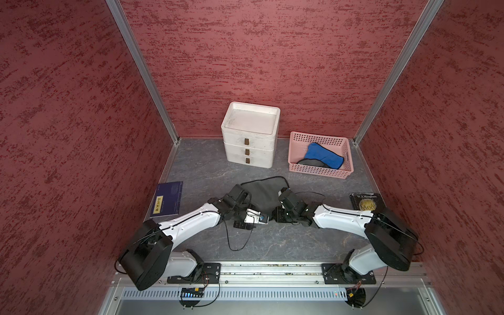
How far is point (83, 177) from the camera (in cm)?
61.0
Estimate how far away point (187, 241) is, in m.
0.837
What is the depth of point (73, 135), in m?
0.572
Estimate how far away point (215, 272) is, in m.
0.752
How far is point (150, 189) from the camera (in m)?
0.998
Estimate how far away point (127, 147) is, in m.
0.813
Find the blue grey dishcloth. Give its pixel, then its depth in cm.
(316, 155), 114.1 cm
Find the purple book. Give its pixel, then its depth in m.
(167, 202), 0.938 m
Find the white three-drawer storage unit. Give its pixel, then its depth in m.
(250, 130), 0.927 m
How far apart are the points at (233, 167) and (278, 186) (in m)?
0.282
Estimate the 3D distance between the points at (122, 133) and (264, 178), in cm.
68.9
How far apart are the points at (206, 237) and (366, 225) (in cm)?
65.0
